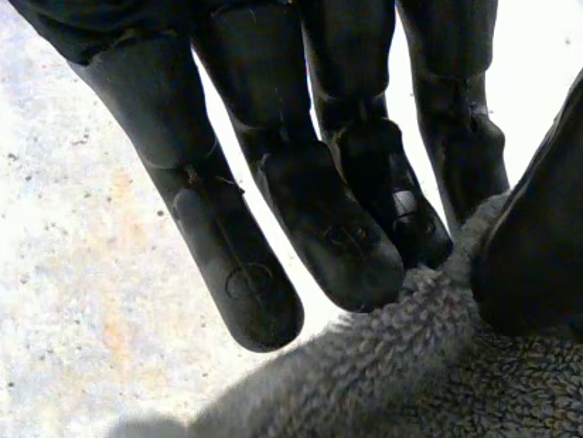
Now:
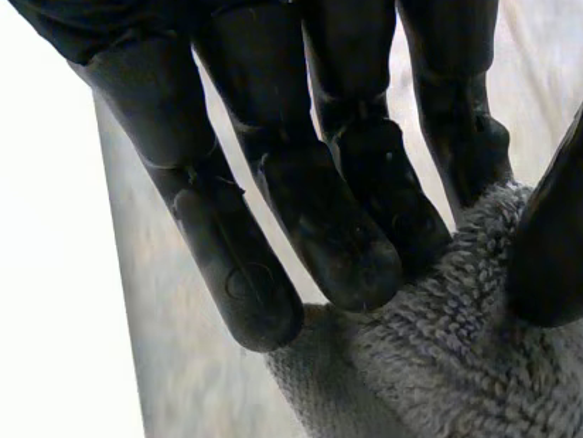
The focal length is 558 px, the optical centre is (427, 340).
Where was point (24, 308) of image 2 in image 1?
out of view
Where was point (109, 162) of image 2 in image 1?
out of view
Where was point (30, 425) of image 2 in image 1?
out of view
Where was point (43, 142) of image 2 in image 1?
out of view
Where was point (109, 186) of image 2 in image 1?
out of view
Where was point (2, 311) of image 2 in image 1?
out of view
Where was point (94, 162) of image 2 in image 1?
out of view
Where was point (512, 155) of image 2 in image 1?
hidden
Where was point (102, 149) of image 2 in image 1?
out of view
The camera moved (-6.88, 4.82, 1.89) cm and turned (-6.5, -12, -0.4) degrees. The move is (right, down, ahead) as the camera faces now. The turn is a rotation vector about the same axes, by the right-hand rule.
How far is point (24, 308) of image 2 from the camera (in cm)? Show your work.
Same point in image 1: out of view, so can't triangulate
Depth ≈ 59.0 cm
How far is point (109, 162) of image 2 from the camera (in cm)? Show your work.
Same point in image 1: out of view, so can't triangulate
Depth ≈ 67.7 cm
